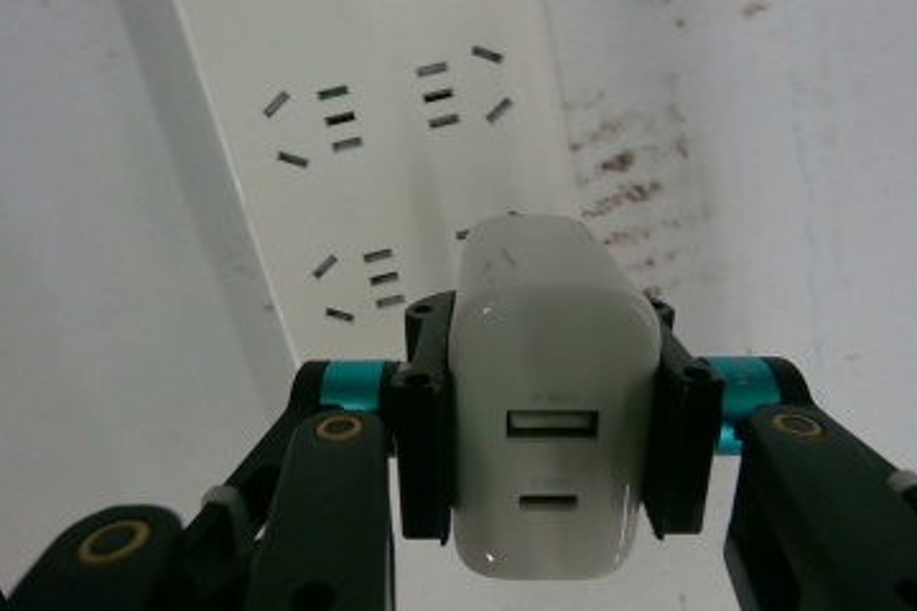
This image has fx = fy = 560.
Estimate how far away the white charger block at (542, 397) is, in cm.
8.4
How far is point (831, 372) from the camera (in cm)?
19.8
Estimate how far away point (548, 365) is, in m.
0.080
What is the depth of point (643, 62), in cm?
16.8
